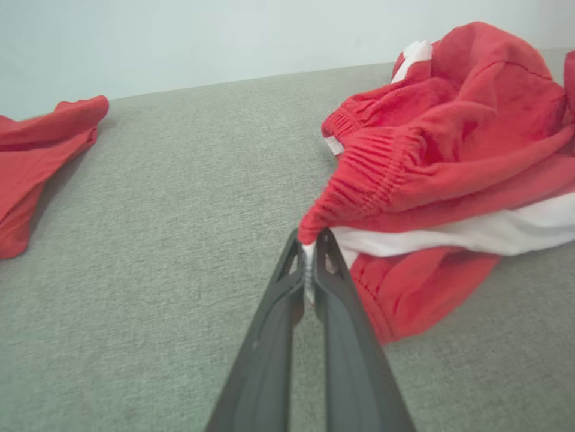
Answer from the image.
Input: Tell me which of pixel column 49, row 410 and pixel column 156, row 267 sits nearer to the lens.
Output: Pixel column 49, row 410.
Input: Quick one: pixel column 42, row 189 or pixel column 567, row 273, which is farther out from the camera?
Output: Pixel column 42, row 189.
Input: What's the depth to pixel column 303, row 197?
Output: Approximately 0.203m.
Input: Depth of pixel column 271, row 179 from the viewer?
Output: Approximately 0.219m.
Input: Now find how far pixel column 49, row 410 is from pixel column 303, row 197.
Output: Approximately 0.174m.
